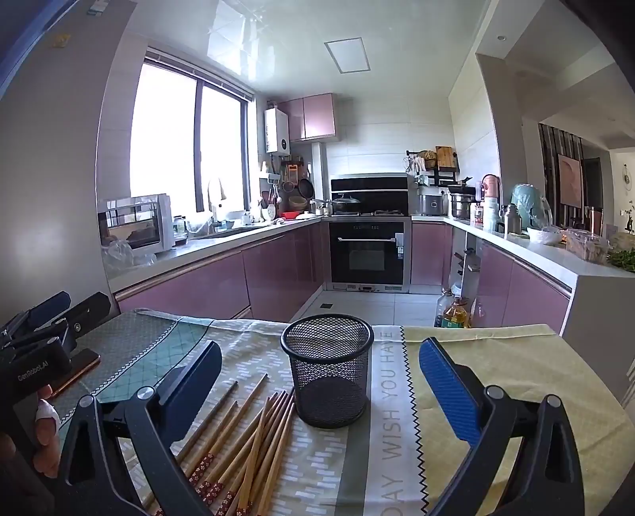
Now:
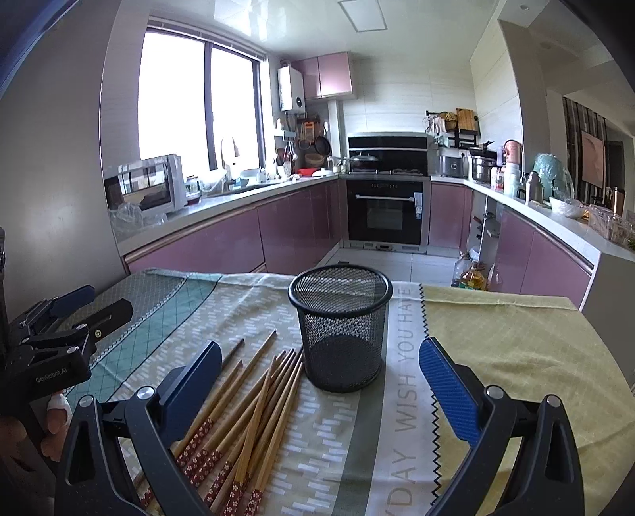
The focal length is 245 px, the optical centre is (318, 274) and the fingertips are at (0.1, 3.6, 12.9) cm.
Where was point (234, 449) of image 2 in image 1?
[235, 480]
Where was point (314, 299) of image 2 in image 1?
[303, 346]
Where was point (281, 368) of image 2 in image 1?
[274, 408]
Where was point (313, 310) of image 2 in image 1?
[303, 356]
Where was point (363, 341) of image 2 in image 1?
[349, 382]
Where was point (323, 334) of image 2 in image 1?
[313, 377]
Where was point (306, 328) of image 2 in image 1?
[297, 372]
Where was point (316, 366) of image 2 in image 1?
[306, 405]
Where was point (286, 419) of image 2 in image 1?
[282, 453]
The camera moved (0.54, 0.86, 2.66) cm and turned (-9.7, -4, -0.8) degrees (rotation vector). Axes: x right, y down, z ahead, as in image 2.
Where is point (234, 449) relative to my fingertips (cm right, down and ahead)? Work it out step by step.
Match in image 1: (235, 480)
Lens distortion: too large to triangulate
Estimated depth ≈ 15.5 cm
Right of the camera ≈ -6.9 cm
Down from the camera ≈ 14.4 cm
From the fingertips = (right, down, depth) - fingertips = (-6.9, 14.4, 15.5) - (0.1, 3.6, 12.9) = (-7.0, 10.8, 2.6) cm
Is that point where the fingertips would close? no
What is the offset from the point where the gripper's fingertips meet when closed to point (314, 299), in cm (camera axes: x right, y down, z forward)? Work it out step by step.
Match in image 1: (303, 346)
Lens distortion: small
Corrected for the turn = (303, 346) rotated by (9.7, 4, 0.8) degrees = (320, 302)
Parallax in x = 320 - 314 = 6 px, too small to triangulate
Estimated depth ≈ 22.7 cm
Right of the camera = (x - centre x) × depth / focal length = (314 - 318) × 22.7 / 245 = -0.4 cm
Down from the camera = (y - centre y) × depth / focal length = (299 - 274) × 22.7 / 245 = 2.3 cm
From the fingertips = (right, down, depth) - fingertips = (-0.4, 2.3, 22.7) - (0.1, 3.6, 12.9) = (-0.5, -1.3, 9.8) cm
Is that point where the fingertips would close? no
